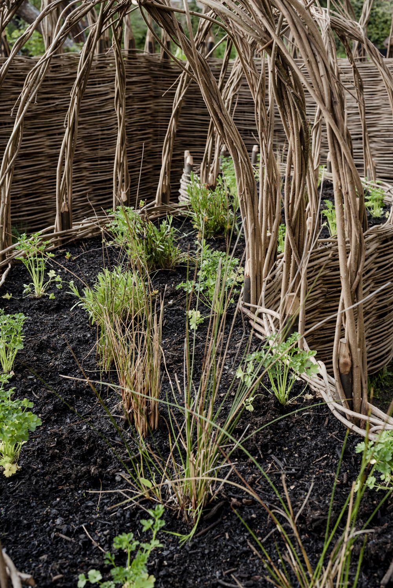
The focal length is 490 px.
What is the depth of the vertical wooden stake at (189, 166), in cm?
319.1
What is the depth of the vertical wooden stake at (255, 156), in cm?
367.0
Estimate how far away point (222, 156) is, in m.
3.94
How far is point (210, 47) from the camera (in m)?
4.37
